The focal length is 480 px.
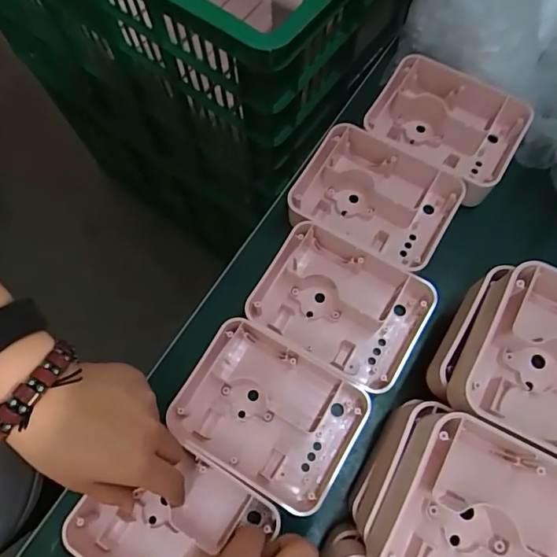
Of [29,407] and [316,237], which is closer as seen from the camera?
[29,407]

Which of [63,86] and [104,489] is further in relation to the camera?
[63,86]

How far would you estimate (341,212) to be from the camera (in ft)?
1.436

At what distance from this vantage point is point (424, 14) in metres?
0.436

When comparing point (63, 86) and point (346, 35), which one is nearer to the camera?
point (346, 35)

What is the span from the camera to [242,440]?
37.7cm

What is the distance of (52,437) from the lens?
0.275m

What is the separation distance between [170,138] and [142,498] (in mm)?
552

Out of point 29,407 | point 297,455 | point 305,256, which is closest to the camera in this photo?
point 29,407

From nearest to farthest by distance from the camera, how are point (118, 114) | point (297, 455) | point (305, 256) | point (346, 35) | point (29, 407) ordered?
point (29, 407), point (297, 455), point (305, 256), point (346, 35), point (118, 114)

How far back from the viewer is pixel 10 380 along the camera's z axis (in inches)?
10.62

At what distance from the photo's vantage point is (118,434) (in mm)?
287

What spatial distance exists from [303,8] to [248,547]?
424mm

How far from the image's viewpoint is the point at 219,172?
0.749 meters

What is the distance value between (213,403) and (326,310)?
0.392ft

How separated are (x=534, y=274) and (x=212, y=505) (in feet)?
0.911

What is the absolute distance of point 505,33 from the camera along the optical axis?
41.2cm

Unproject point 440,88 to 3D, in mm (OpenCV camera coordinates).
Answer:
(153, -179, 454)

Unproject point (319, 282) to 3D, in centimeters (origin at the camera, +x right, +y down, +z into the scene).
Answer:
(3.5, 0.4, 41.1)

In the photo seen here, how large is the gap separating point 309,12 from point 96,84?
47.6 cm

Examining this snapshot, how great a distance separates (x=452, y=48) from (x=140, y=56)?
0.378 m

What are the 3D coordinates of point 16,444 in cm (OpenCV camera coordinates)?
(-14.9, 9.4, 27.3)

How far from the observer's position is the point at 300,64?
49.7cm
